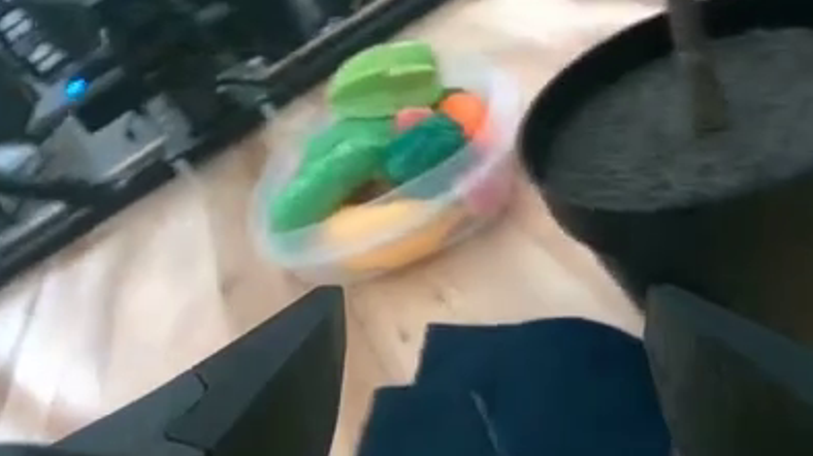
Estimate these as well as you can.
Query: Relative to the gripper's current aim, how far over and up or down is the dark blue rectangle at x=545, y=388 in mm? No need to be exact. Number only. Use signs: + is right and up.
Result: (30, -96)
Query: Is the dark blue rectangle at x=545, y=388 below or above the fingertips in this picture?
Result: below
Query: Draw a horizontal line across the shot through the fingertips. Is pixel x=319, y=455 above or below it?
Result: below
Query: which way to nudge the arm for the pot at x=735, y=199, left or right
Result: right
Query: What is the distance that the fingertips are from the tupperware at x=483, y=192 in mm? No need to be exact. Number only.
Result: 251
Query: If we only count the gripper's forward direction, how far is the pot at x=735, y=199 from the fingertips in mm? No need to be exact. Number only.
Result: 59
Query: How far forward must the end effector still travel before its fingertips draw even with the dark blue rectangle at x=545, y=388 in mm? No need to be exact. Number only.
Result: 110
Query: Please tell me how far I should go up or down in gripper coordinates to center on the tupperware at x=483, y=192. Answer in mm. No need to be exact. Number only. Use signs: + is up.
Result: -69
